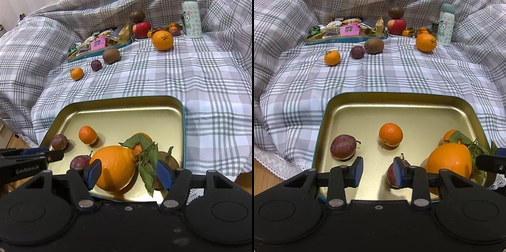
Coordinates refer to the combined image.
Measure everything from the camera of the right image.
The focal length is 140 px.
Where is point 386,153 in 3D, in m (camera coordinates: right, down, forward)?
(0.011, 0.047, 0.242)

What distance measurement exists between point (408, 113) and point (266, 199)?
0.277 m

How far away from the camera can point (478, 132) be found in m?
0.251

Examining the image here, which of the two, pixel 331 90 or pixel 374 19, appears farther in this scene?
pixel 374 19

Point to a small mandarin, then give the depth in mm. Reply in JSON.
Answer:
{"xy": [391, 134], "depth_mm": 223}

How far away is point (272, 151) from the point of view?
36.9 cm

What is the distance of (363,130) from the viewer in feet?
0.867

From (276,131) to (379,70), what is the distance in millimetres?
290

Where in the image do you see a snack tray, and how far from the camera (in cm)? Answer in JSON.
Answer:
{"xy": [345, 32], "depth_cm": 42.2}

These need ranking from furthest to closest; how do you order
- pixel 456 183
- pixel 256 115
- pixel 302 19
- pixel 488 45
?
pixel 302 19
pixel 488 45
pixel 256 115
pixel 456 183

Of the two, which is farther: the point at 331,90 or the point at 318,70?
the point at 318,70

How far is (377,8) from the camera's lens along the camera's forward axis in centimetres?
48.6

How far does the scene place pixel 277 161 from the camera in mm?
371

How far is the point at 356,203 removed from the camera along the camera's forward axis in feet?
0.200

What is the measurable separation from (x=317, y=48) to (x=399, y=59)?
0.943 ft

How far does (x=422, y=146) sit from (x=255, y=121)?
45.5 centimetres

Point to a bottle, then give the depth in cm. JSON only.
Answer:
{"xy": [445, 24], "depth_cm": 42.5}

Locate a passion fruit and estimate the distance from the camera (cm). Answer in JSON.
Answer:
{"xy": [357, 52], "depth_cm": 35.2}

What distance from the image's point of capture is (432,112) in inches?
11.65

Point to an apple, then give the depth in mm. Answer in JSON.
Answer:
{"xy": [396, 26], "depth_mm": 451}

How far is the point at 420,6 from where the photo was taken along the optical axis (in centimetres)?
43.2

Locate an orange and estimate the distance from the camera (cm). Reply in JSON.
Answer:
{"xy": [426, 42], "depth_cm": 38.5}

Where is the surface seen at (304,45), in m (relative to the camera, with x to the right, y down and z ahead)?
(-0.266, -0.285, 0.405)
